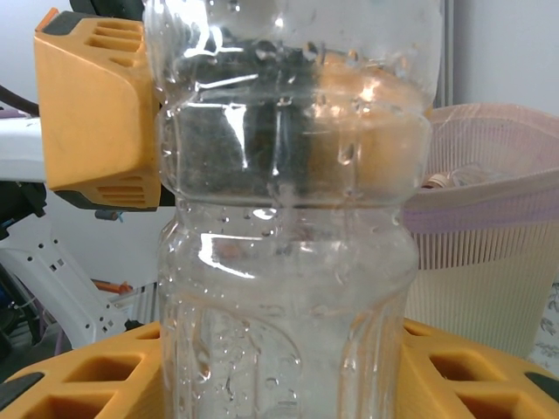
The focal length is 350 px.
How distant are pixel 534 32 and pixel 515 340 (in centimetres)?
53.5

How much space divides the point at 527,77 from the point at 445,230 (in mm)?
513

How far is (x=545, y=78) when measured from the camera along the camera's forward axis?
61.5 cm

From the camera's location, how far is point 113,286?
800 millimetres

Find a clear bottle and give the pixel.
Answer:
(288, 175)

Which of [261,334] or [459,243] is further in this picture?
[459,243]

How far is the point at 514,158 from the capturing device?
1.538 ft

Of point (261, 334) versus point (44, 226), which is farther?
point (44, 226)

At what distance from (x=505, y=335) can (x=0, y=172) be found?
1.875 feet

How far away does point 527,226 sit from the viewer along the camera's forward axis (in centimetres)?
33.4

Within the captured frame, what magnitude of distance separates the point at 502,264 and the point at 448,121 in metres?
0.24

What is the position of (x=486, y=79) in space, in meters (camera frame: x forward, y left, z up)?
(0.737, -0.446, 0.279)

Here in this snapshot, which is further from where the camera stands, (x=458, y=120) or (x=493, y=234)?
(x=458, y=120)

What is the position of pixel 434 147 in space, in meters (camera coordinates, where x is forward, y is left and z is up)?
(0.530, -0.238, 0.094)

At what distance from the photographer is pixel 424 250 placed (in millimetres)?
359

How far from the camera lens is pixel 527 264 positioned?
362 millimetres

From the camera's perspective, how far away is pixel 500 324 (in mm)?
410

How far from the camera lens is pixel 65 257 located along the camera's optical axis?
1.381 feet
